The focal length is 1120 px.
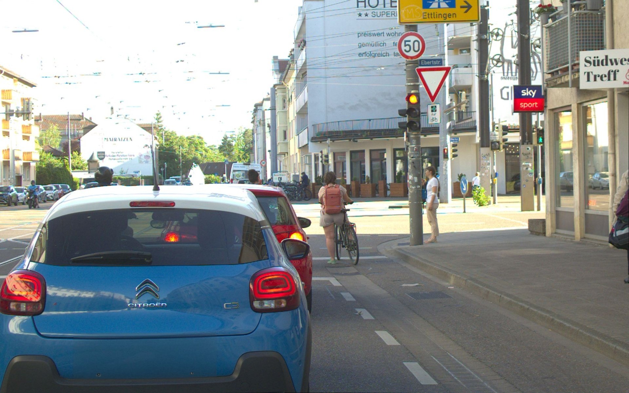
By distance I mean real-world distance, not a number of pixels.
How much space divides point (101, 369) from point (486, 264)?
12515 mm

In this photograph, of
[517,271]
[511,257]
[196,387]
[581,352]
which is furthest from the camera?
[511,257]

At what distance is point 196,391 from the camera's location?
5514mm

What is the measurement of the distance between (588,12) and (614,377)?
11.8 m

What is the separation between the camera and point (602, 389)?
805 cm

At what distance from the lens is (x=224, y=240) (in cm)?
590

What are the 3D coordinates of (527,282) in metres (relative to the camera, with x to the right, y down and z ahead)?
(2.80, 1.16, 14.55)

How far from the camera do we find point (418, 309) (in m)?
13.3

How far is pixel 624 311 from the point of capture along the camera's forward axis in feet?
37.1

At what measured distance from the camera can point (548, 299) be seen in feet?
41.2

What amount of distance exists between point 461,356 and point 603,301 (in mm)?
2926

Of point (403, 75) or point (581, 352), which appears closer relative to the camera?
point (581, 352)

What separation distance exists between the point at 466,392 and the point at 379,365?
1.22 meters

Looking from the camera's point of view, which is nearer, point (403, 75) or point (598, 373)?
point (598, 373)

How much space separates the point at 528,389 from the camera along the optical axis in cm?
823

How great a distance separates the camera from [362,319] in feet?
40.4

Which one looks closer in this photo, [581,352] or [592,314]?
[581,352]

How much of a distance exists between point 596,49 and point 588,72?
16.1 inches

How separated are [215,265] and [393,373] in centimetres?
357

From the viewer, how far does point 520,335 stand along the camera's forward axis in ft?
35.5

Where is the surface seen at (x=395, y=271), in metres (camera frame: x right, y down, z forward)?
(1.39, 1.30, 18.72)

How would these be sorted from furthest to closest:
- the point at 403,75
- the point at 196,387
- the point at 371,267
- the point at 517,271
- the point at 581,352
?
1. the point at 403,75
2. the point at 371,267
3. the point at 517,271
4. the point at 581,352
5. the point at 196,387

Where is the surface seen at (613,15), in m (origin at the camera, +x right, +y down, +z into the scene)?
(5.29, -3.09, 19.73)
